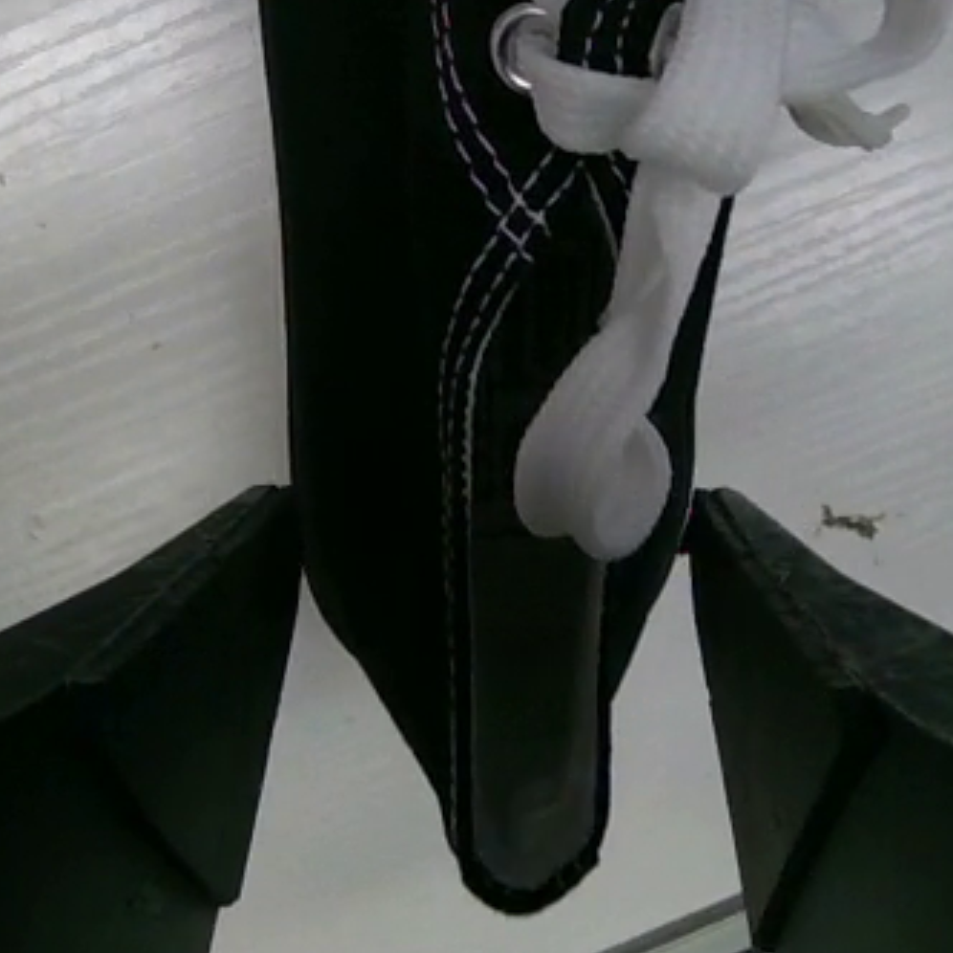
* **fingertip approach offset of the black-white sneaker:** 10 mm
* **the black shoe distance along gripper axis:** 9 mm
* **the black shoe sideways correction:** 4 mm to the left
